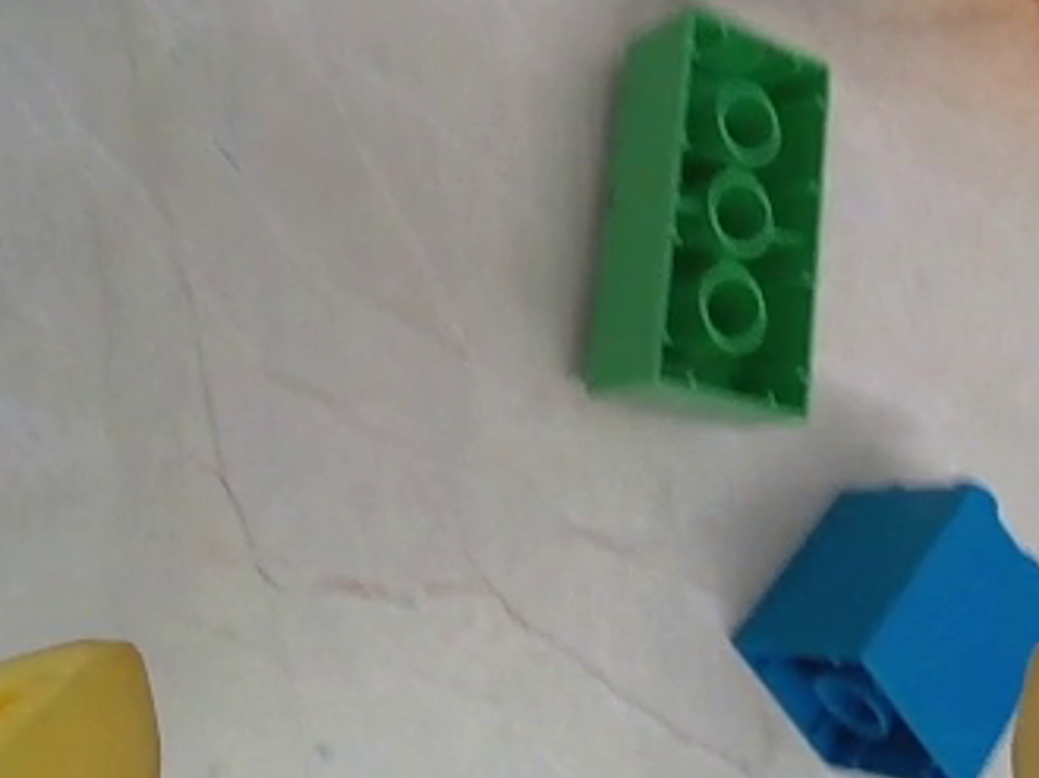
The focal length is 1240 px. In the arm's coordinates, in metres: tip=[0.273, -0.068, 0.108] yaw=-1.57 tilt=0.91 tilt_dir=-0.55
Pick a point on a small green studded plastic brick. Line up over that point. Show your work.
Small green studded plastic brick: pixel (716, 152)
Going straight down, the gripper lands at: (209, 665)
Gap right in the picture ≈ 0.071 m
Gap up in the picture ≈ 0.080 m
Picture right, in the arm's axes = (cos(yaw), sin(yaw)) = (cos(-1.57), sin(-1.57)) = (0.001, -1.000)
Picture up, in the arm's axes = (-sin(yaw), cos(yaw)) = (1.000, 0.001)
Move = gap right · picture right + gap up · picture up = 0.071 · (0.001, -1.000) + 0.080 · (1.000, 0.001) = (0.080, -0.071) m
New position = tip + move = (0.273, -0.068) + (0.080, -0.071) = (0.353, -0.139) m
Length of the move = √(0.080² + (-0.071)²) = 0.107 m
Lined up already (within 0.02 m)? 0.107 ≥ 0.02, so no
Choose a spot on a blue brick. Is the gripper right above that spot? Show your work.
Blue brick: pixel (898, 631)
Going straight down, the gripper lands at: (209, 665)
Gap right in the picture ≈ 0.097 m
Gap up in the picture ≈ 0.003 m
Picture right, in the arm's axes = (cos(yaw), sin(yaw)) = (cos(-1.57), sin(-1.57)) = (0.001, -1.000)
Picture up, in the arm's axes = (-sin(yaw), cos(yaw)) = (1.000, 0.001)
Move = gap right · picture right + gap up · picture up = 0.097 · (0.001, -1.000) + 0.003 · (1.000, 0.001) = (0.003, -0.097) m
New position = tip + move = (0.273, -0.068) + (0.003, -0.097) = (0.276, -0.165) m
Length of the move = √(0.003² + (-0.097)²) = 0.097 m
Lined up (within 0.02 m)? 0.097 ≥ 0.02, so no
